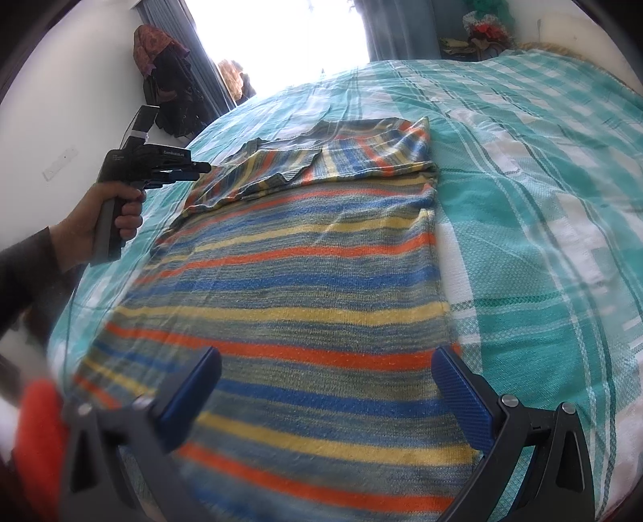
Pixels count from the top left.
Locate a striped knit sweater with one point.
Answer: (314, 273)
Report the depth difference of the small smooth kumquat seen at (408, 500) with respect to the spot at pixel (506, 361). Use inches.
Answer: There isn't a small smooth kumquat in this view.
